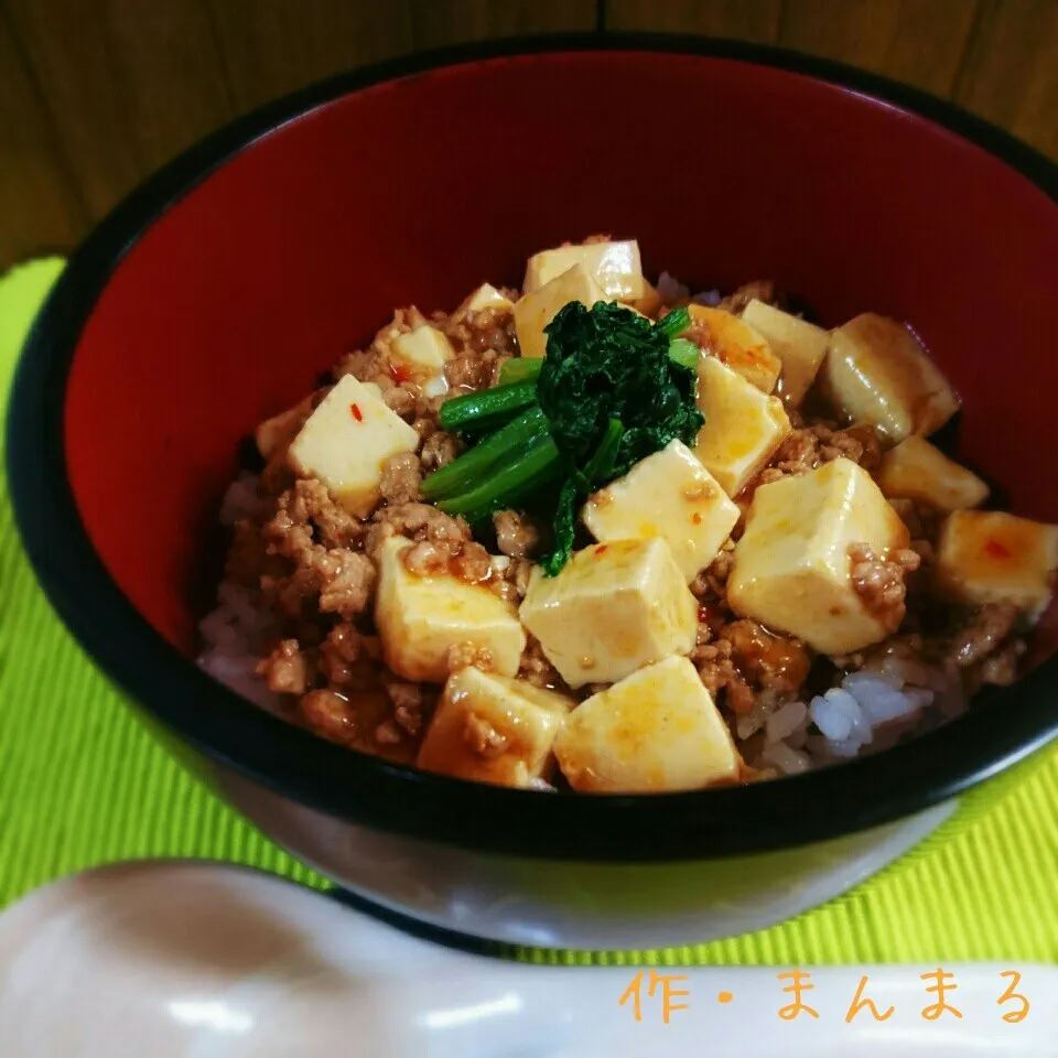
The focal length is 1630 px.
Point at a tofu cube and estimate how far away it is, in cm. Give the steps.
Pixel: (813, 557)
Edges: (796, 634), (838, 460)
Span in the image = √((838 - 796)² + (634 - 460)²) = 179 px
Real span ≈ 2.3 cm
Depth = focal length × real span / span in the image = 1630 × 2.3 / 179 = 20.9 cm
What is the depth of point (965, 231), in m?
0.228
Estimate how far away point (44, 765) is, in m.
0.229
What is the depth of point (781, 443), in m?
0.228
